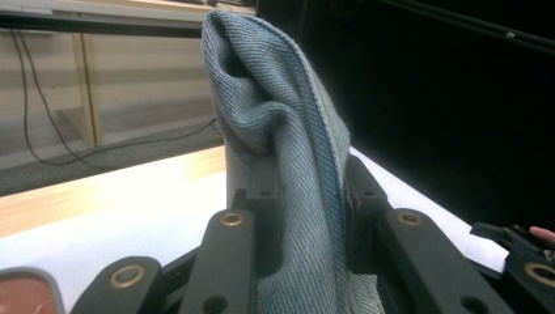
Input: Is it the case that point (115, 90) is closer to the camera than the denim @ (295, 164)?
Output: No.
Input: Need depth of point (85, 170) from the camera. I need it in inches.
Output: Its depth is about 52 in.
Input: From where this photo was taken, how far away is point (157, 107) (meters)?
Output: About 1.72 m.
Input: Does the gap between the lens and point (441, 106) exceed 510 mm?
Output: Yes.
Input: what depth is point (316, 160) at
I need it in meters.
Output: Roughly 0.09 m from the viewpoint.
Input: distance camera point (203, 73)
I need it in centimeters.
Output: Around 170 cm.
